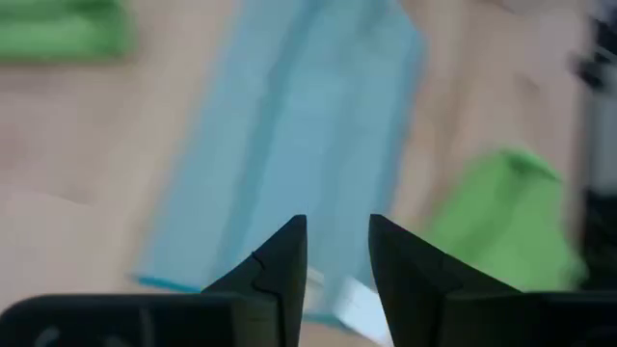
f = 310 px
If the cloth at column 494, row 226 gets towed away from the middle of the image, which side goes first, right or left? Right
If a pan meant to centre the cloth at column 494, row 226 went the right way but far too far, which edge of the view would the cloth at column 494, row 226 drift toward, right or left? Left
